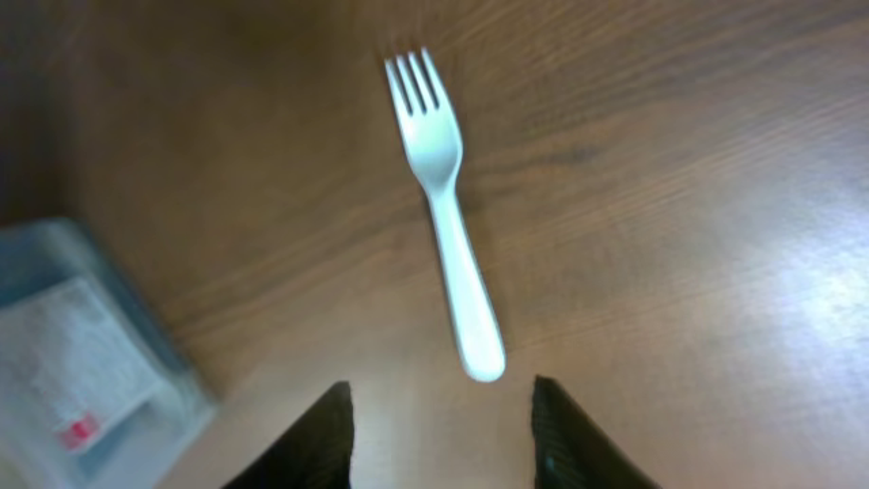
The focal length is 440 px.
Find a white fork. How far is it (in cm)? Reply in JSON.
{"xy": [424, 109], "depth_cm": 19.8}
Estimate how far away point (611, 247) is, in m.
0.199
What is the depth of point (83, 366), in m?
0.243
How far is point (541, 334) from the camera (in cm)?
22.4
